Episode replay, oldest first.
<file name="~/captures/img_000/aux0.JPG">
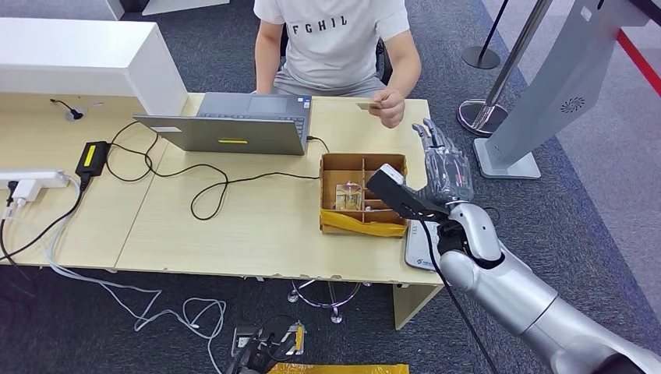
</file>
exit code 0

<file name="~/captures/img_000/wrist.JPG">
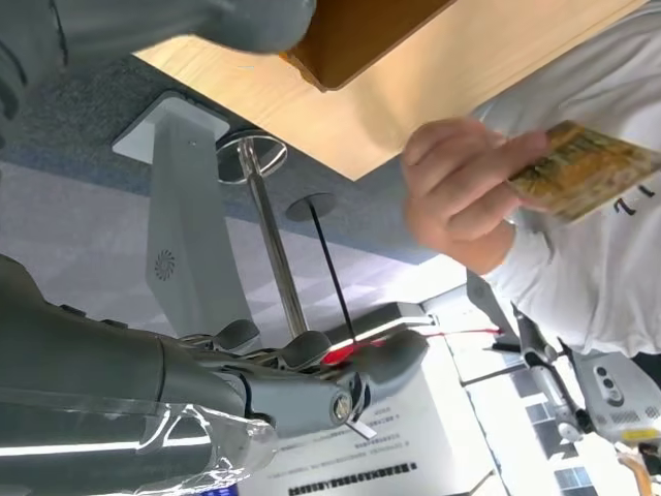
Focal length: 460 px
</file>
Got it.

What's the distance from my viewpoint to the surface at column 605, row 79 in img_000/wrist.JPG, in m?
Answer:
0.605 m
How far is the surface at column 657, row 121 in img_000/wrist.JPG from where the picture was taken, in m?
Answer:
0.558 m
